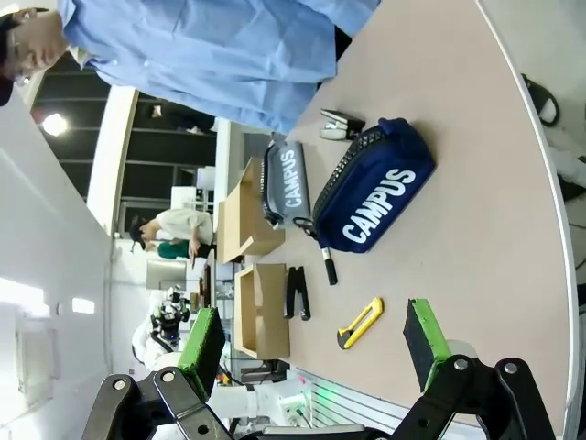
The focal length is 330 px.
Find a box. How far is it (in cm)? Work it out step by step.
Location: (261, 327)
Edges: (261, 264), (261, 358)
Apparent size = 358 − 264 = 94 px
Physical size ≈ 23.7 cm
Depth = focal length × physical size / apparent size = 330 × 23.7 / 94 = 83.2 cm
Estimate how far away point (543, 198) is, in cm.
22.6
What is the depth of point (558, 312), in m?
0.205
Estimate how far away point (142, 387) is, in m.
0.093
